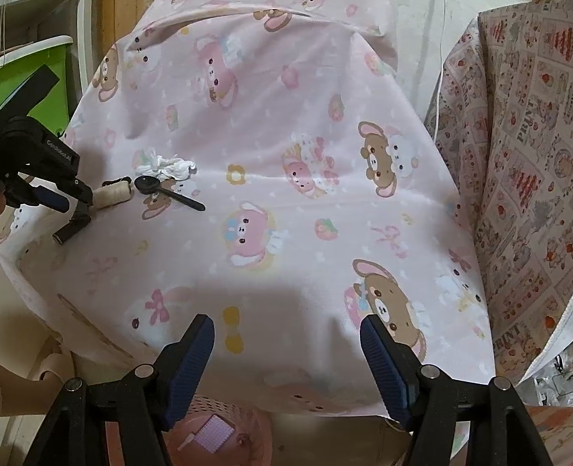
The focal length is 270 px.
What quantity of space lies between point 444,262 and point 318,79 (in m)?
0.221

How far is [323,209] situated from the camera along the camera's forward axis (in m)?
0.266

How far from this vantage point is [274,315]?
167 mm

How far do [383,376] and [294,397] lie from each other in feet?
0.301

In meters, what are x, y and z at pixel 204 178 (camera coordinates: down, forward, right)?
(-0.066, 0.307, -0.099)

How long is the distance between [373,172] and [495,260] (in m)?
0.183

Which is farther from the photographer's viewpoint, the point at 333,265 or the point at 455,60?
the point at 455,60

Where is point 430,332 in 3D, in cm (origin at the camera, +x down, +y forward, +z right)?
(6.9, 15.6, 10.1)

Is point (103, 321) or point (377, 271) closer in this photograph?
point (103, 321)

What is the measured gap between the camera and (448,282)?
0.194m

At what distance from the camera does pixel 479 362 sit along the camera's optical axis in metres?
0.133

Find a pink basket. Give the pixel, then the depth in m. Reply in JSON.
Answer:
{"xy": [219, 445], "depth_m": 0.366}

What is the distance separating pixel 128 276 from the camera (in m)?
0.183

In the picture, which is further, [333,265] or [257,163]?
[257,163]

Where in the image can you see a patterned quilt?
(546, 174)

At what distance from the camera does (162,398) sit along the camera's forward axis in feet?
0.197

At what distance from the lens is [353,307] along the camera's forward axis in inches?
6.86

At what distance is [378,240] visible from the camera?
0.233m

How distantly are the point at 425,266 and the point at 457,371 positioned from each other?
0.331 ft
